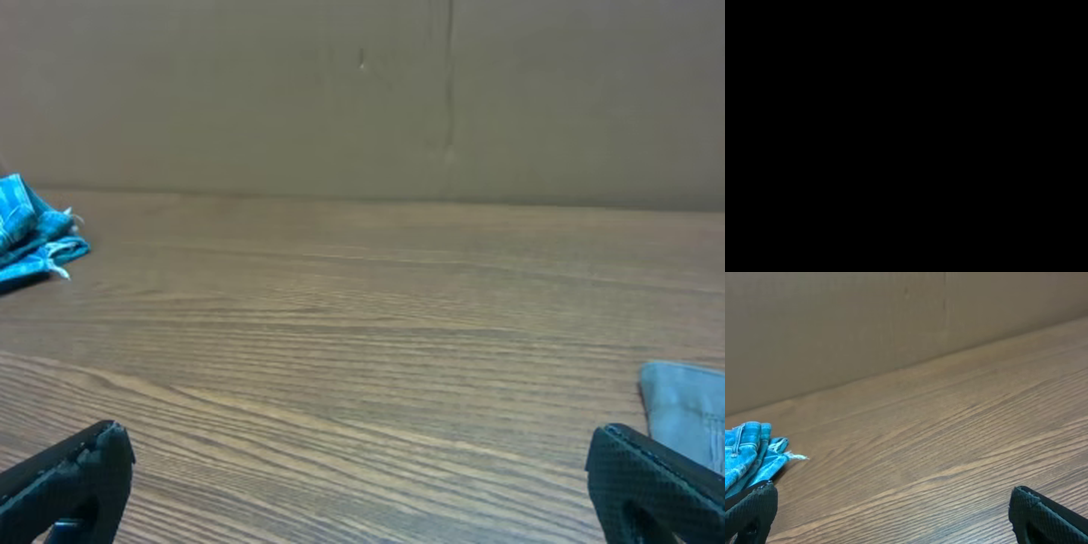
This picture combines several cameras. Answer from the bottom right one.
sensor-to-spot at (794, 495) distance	325 mm
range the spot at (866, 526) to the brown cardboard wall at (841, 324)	427 mm
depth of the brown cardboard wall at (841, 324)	539 mm
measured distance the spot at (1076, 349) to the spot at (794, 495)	673 mm
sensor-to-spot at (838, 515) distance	292 mm
